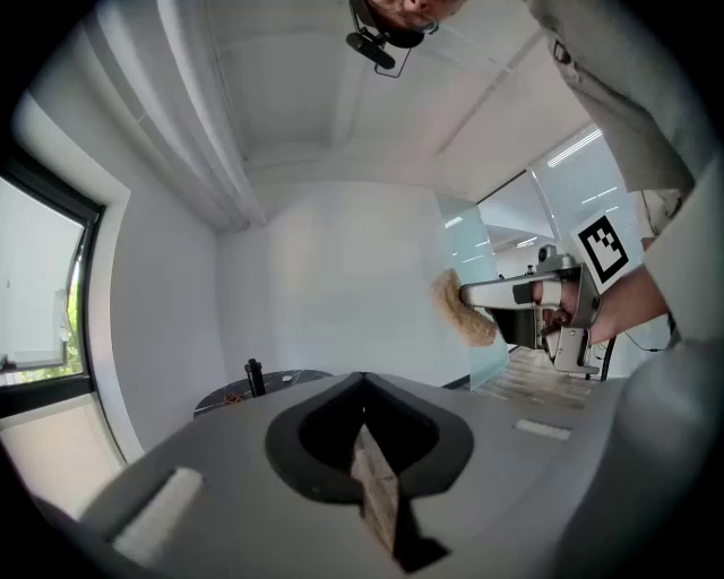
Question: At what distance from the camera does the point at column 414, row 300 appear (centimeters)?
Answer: 166 cm

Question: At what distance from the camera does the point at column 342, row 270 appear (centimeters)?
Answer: 156 cm

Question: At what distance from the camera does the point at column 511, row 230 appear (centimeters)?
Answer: 226 cm

